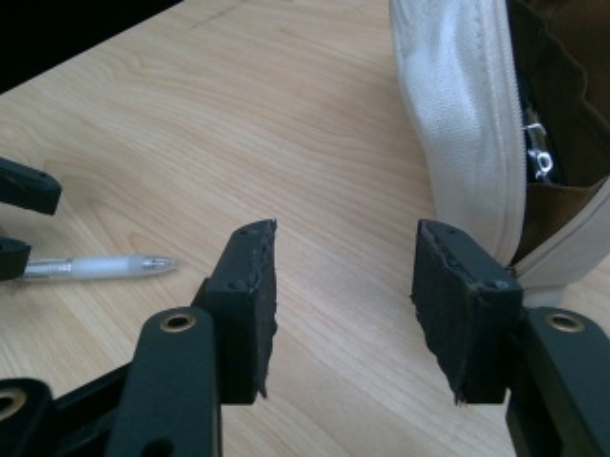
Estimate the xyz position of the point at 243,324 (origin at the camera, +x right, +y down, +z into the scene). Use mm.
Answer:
(-11, 17, 73)

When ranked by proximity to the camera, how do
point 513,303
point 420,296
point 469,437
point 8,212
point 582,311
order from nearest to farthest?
1. point 513,303
2. point 420,296
3. point 469,437
4. point 582,311
5. point 8,212

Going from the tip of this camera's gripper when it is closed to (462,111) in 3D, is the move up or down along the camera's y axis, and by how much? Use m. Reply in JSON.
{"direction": "up", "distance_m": 0.038}

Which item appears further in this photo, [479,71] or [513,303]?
[479,71]

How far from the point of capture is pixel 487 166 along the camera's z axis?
0.115 metres

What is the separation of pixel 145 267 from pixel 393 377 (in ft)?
0.416

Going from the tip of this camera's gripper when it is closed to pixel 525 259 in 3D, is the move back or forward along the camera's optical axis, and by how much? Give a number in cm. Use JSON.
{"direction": "forward", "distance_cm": 2.9}

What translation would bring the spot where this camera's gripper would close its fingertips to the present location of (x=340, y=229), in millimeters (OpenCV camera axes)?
(7, -6, 98)

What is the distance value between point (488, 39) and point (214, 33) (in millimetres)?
344

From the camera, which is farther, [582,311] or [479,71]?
[582,311]

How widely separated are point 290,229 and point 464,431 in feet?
0.390

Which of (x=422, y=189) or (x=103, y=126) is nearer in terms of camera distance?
(x=422, y=189)

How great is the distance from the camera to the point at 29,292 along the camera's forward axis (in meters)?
0.216

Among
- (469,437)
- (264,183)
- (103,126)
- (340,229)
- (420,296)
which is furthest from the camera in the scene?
(103,126)

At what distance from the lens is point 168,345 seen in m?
0.063

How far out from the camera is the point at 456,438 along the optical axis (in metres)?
0.140

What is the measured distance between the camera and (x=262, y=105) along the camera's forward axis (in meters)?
0.296

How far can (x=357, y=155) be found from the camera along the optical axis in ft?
0.803

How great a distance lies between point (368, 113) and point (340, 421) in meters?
0.191

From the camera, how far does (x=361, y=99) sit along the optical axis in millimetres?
281

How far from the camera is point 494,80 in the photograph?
0.107 metres

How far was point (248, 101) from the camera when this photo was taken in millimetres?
302

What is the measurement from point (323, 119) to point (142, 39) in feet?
0.816

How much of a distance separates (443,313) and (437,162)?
0.176 ft

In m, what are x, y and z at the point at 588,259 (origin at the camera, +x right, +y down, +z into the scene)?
(0.095, 0.011, 0.137)

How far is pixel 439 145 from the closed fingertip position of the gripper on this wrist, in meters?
0.041

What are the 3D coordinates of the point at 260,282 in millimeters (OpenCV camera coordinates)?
(-8, 10, 77)
